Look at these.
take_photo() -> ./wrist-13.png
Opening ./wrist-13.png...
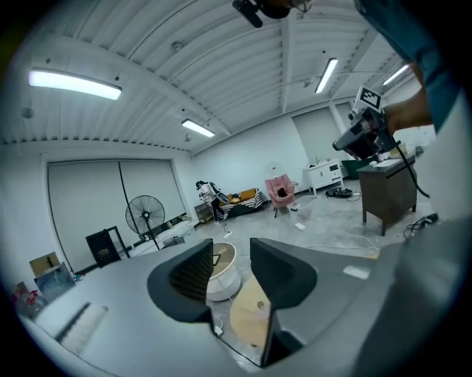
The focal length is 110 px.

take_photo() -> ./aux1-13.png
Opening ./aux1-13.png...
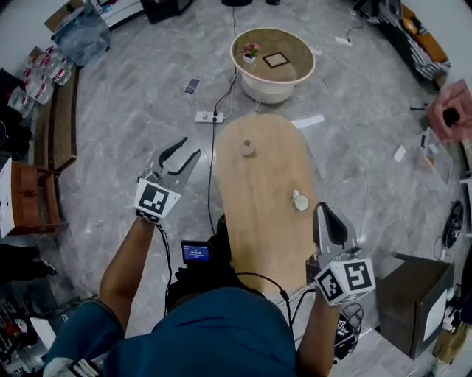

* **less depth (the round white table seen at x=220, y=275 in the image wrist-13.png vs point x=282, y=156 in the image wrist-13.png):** round white table seen at x=220, y=275 in the image wrist-13.png
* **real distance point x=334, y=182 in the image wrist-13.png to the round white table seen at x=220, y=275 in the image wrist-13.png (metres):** 3.7
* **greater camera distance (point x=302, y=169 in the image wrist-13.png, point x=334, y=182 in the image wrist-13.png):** point x=302, y=169 in the image wrist-13.png
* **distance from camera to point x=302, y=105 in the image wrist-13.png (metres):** 2.9
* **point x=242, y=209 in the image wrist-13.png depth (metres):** 3.4
